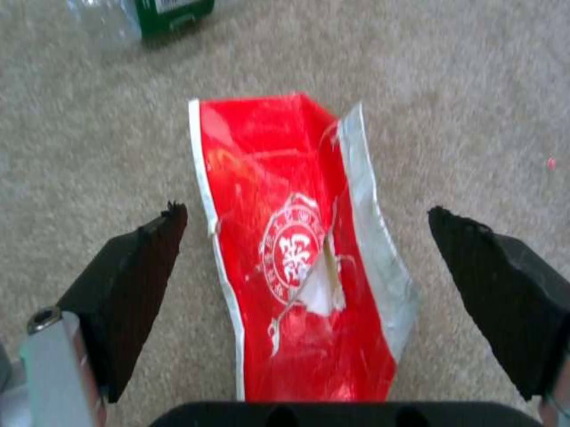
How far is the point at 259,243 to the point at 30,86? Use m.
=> approx 0.163 m
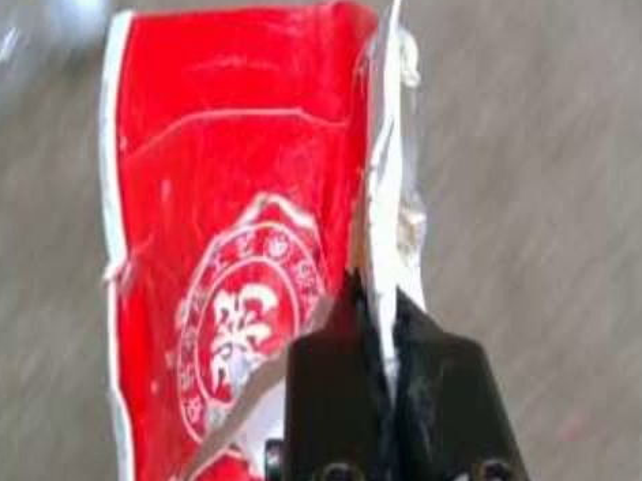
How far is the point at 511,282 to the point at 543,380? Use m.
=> approx 0.040 m
